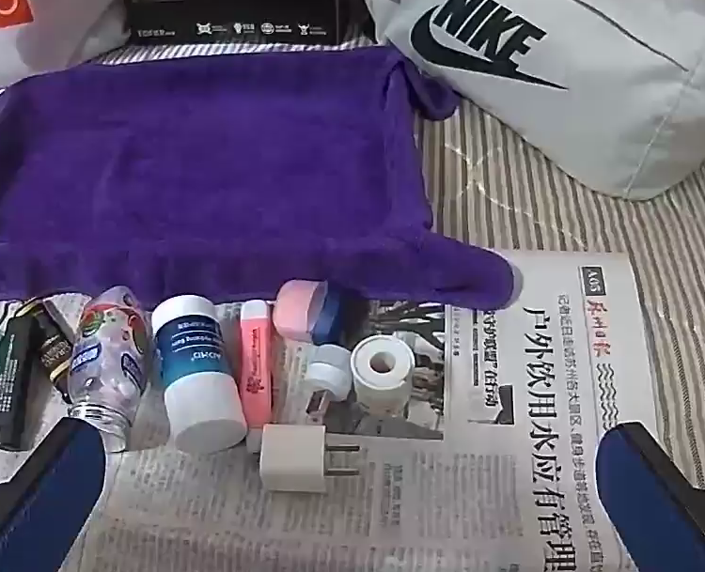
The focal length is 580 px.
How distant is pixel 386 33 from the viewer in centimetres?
46.0

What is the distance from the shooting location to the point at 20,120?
0.413 metres

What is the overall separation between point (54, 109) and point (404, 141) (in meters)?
0.302

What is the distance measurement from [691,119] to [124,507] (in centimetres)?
37.7

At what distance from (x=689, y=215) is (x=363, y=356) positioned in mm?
273

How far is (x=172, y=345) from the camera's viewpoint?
271 mm

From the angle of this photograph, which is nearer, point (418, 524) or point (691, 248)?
point (418, 524)

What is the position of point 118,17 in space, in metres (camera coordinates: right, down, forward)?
(-0.233, -0.265, 0.496)

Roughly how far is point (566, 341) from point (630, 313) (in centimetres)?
4.4

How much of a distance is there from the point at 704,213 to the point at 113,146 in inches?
17.76

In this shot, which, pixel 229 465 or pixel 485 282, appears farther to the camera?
pixel 485 282

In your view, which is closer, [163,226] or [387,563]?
[387,563]

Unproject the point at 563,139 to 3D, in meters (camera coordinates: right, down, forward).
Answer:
(0.145, -0.099, 0.368)

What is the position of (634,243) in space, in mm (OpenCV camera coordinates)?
(187, -26, 350)

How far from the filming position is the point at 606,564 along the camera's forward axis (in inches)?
8.58

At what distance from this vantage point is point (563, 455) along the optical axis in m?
0.265

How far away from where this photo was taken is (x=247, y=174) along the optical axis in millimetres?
387

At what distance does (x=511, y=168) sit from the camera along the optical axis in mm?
395

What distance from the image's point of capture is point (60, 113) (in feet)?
1.417

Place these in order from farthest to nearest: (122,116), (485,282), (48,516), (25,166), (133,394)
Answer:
(122,116) > (25,166) > (485,282) > (133,394) > (48,516)

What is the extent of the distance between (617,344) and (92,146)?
397 mm

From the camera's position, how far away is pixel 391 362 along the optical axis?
27.6 centimetres

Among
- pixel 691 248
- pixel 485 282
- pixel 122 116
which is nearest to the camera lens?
pixel 485 282
